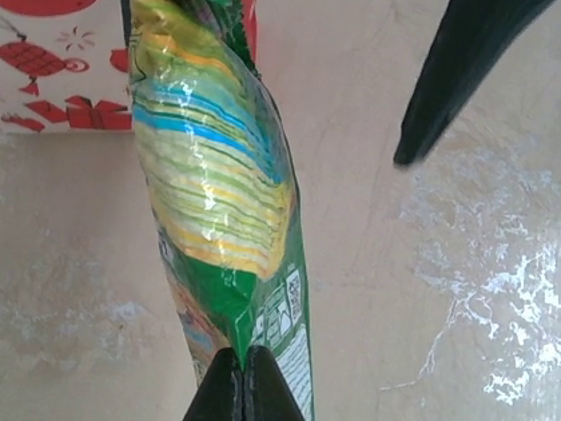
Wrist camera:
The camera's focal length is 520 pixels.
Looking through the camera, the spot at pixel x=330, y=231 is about fifteen inches away.
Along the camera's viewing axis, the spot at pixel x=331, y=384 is thirteen inches out.
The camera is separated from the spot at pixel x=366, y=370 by thirteen inches.
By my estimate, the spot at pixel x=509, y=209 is fifteen inches from the camera.
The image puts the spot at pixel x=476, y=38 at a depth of three inches.
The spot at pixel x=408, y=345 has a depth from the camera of fourteen inches.
